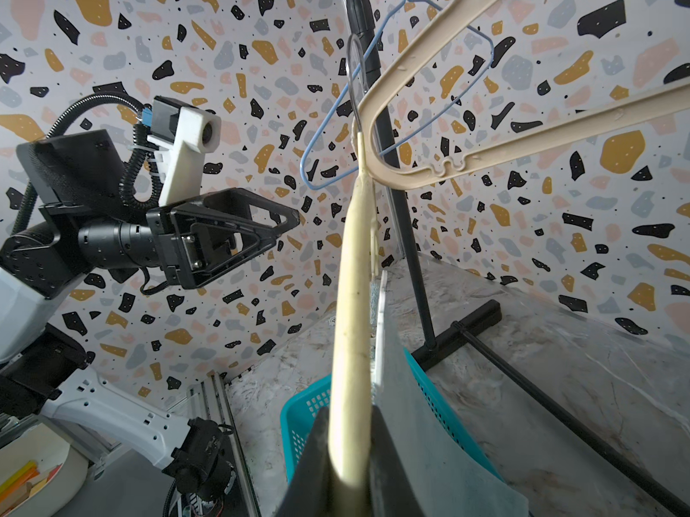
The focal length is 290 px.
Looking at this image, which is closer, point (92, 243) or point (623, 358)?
point (92, 243)

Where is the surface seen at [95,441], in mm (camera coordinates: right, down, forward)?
(-594, 407, 699)

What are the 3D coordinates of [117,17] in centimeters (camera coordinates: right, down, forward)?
(-44.3, -43.9, 56.6)

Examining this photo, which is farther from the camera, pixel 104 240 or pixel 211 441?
pixel 211 441

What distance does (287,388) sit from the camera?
710 millimetres

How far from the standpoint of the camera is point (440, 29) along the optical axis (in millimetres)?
168

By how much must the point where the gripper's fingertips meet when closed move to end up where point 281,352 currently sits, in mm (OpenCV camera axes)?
(-179, 197, 724)

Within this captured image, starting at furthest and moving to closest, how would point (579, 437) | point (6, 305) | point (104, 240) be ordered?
point (579, 437) > point (6, 305) > point (104, 240)

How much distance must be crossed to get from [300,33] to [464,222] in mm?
627

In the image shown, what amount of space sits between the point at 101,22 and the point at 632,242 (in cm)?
105.4

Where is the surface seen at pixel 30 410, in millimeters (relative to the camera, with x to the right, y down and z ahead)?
(-425, 192, 398)

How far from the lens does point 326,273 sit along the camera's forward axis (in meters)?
0.942

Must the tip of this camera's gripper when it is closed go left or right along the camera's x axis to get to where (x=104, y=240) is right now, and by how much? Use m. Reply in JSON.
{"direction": "left", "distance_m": 0.232}

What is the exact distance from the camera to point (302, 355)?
2.577 ft

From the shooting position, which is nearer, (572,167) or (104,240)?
(104,240)

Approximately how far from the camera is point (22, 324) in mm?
326

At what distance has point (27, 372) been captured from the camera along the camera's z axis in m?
0.394

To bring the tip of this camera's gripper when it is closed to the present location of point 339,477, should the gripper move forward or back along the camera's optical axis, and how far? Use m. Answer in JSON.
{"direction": "back", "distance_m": 0.029}

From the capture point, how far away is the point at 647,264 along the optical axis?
0.501 meters

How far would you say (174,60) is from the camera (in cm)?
62.6

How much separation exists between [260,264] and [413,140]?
0.542 meters

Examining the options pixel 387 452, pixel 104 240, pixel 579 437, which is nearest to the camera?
pixel 387 452

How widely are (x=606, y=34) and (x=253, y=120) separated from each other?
27.04 inches

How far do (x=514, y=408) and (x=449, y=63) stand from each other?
2.168 feet

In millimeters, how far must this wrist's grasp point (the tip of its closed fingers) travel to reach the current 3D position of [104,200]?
297

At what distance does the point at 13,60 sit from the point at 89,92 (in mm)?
102

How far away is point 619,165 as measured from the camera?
0.472 meters
